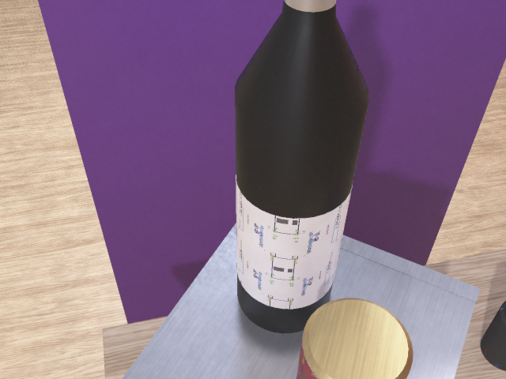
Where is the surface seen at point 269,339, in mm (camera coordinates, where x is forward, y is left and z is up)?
(493, -14, -134)

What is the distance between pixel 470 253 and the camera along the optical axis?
1811 millimetres

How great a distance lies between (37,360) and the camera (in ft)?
5.007

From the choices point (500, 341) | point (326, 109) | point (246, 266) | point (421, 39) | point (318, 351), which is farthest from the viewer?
point (421, 39)

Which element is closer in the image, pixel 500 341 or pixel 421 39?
pixel 500 341

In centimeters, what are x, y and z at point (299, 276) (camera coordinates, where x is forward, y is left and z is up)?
(43.7, -3.6, -6.9)

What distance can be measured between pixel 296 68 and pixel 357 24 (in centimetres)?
62.0

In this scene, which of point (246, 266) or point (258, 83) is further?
point (246, 266)

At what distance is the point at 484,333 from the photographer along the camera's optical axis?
2.573 feet

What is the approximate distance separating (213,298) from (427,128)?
72.9 cm

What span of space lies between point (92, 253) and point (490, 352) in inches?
52.86

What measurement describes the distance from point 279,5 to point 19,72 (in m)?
2.015

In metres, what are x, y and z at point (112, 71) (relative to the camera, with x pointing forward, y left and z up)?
(0.848, 0.215, 0.181)

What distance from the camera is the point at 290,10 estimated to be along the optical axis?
313mm

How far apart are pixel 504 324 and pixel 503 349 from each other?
4.1 cm

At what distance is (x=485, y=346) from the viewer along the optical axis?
74.5 cm

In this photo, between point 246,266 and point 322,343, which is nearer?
point 322,343

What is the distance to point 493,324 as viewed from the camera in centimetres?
72.2

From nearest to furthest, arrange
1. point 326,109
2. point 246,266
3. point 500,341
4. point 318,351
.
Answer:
point 326,109
point 318,351
point 246,266
point 500,341

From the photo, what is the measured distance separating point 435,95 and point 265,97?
2.605 feet

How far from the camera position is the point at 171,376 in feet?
1.535

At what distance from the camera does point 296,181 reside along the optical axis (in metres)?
0.362

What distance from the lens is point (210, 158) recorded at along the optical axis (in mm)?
1021
